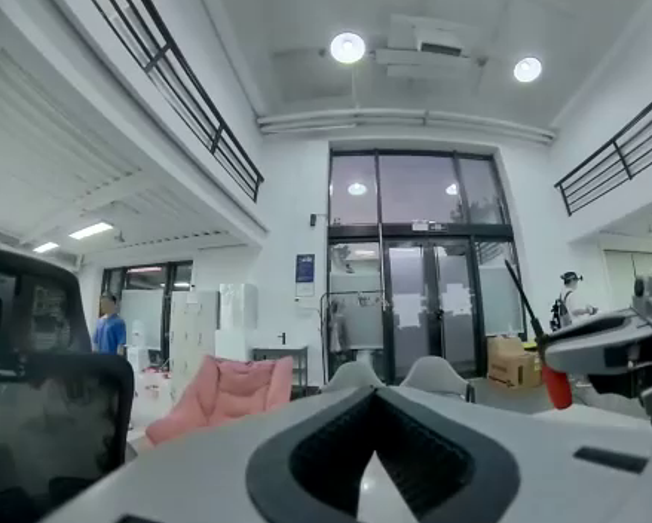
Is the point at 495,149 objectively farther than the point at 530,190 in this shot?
Yes

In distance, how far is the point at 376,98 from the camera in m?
3.907

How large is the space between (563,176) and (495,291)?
311.0 cm

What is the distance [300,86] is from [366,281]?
401.6 cm

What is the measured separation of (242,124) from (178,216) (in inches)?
71.77

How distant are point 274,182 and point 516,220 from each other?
4.606 meters

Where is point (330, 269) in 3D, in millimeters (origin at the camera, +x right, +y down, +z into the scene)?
(71, 136, 3795)

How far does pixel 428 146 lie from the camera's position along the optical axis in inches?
161.48

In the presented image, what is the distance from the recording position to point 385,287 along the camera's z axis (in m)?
3.588

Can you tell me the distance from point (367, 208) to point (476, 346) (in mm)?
3178

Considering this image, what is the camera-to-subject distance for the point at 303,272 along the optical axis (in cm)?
354.5

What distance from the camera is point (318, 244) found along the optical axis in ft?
11.912

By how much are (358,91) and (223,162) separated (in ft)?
9.485

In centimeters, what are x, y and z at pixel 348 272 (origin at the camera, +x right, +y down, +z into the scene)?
(36.8, 18.5, 374.8)

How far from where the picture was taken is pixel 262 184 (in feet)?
13.482

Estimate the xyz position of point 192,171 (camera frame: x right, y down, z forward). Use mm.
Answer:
(-1385, -916, 2161)

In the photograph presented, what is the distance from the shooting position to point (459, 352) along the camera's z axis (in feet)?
10.317

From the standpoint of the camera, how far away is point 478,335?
10.286ft

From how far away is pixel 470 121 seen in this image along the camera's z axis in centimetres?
349.6
